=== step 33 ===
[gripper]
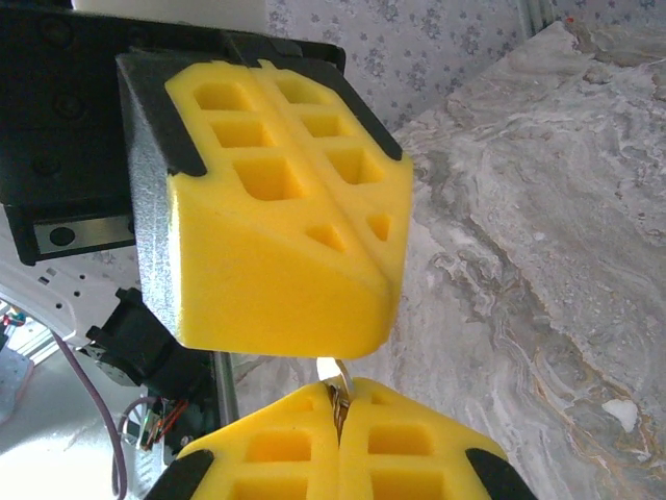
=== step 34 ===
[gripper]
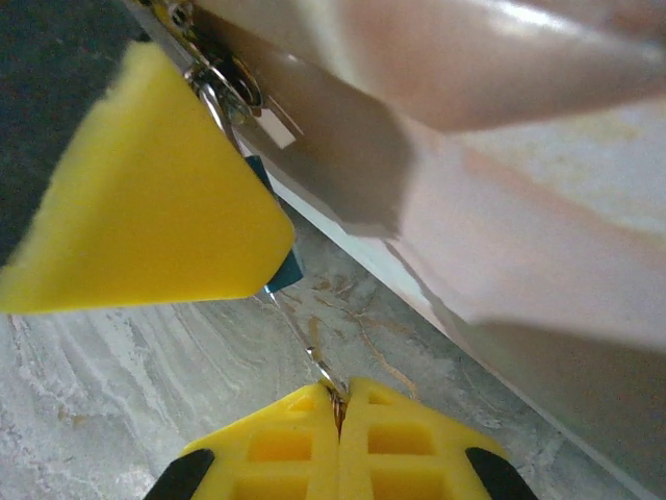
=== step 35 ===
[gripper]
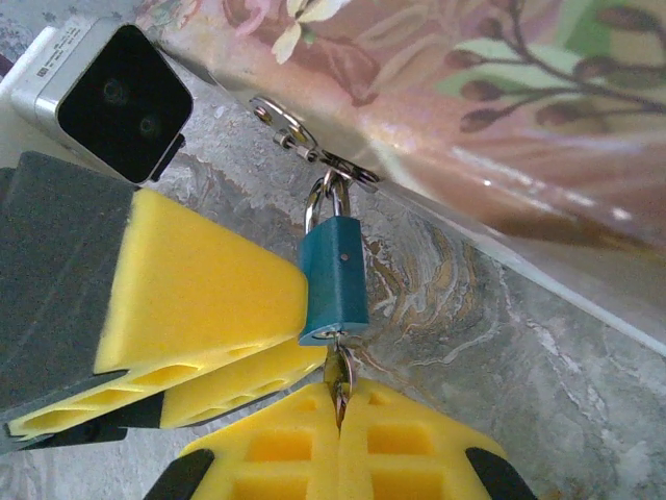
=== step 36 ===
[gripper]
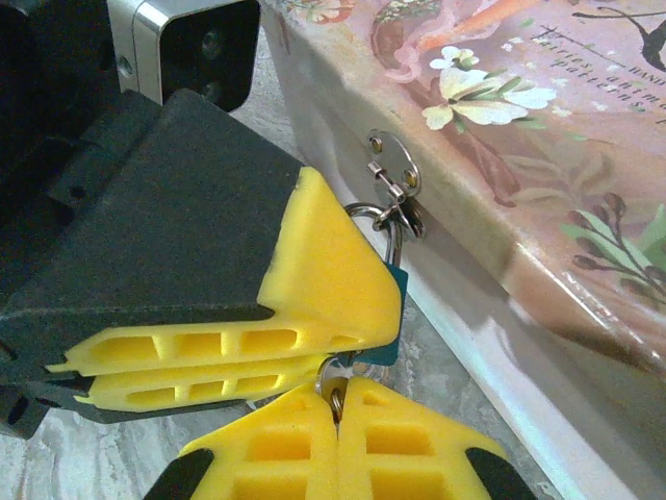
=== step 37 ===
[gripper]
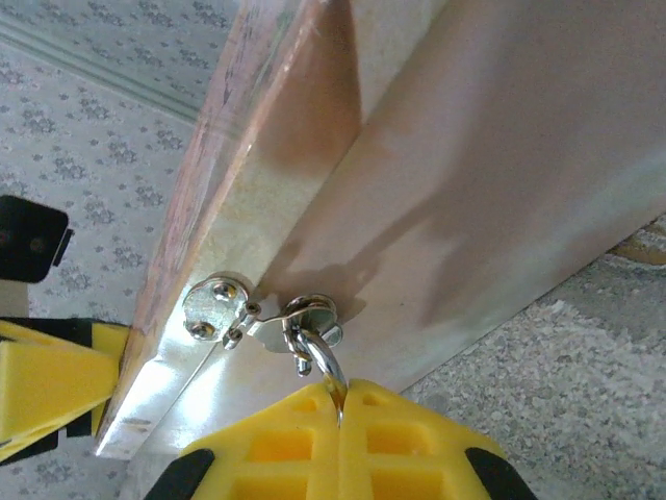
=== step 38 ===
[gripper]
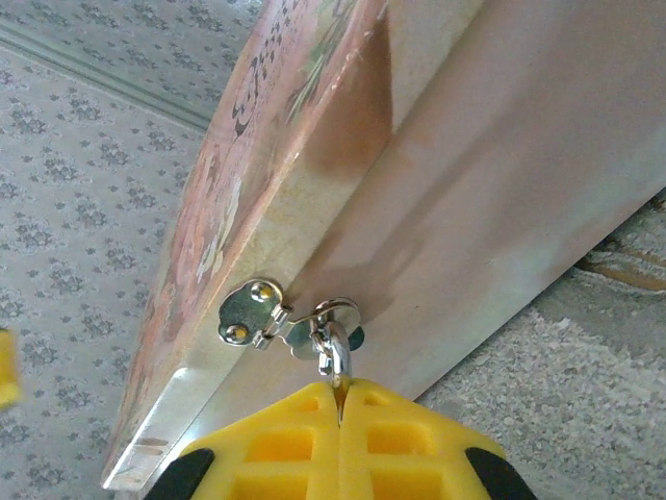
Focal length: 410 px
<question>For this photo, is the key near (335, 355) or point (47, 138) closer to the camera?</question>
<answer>key near (335, 355)</answer>
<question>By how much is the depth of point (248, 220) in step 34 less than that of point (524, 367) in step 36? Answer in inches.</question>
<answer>1.5</answer>
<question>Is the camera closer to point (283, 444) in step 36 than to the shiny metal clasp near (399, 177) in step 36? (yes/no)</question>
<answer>Yes.</answer>
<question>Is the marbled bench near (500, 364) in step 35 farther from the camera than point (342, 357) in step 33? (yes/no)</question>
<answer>Yes.</answer>
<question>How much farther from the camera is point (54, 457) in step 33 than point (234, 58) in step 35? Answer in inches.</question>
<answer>17.8</answer>
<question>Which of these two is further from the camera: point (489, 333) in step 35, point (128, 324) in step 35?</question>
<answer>point (489, 333) in step 35</answer>
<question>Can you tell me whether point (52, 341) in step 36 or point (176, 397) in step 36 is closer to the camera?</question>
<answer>point (52, 341) in step 36</answer>
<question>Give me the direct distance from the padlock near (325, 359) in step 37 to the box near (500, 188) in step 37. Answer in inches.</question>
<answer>1.9</answer>
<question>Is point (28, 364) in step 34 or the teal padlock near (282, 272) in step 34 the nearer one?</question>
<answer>teal padlock near (282, 272) in step 34</answer>
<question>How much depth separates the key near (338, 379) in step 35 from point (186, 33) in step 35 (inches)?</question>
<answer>0.9</answer>
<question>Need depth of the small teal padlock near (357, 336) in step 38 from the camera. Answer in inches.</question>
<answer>4.2</answer>
